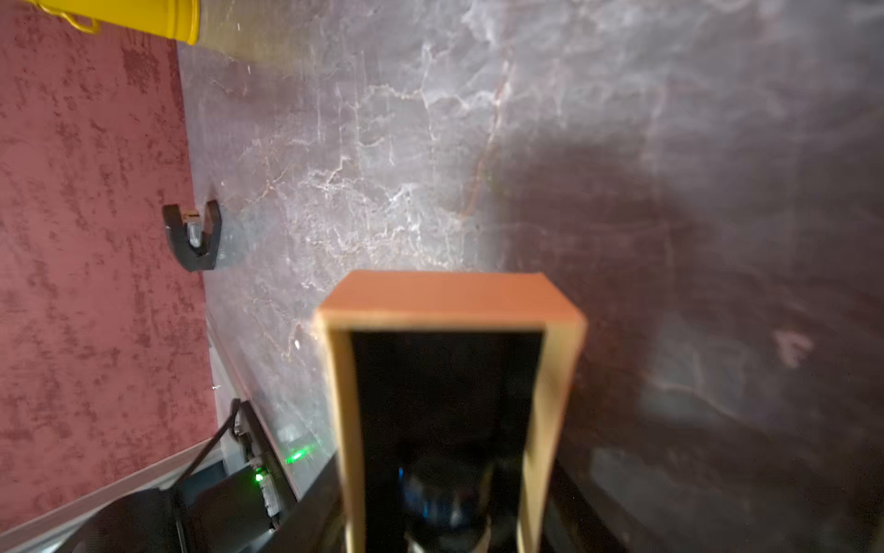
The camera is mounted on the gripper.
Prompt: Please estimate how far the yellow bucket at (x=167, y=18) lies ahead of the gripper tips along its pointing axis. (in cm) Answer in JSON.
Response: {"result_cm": 26.2}

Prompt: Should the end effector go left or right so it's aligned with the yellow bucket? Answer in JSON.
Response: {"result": "left"}

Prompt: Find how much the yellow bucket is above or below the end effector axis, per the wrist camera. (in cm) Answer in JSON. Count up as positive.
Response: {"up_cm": 15.0}

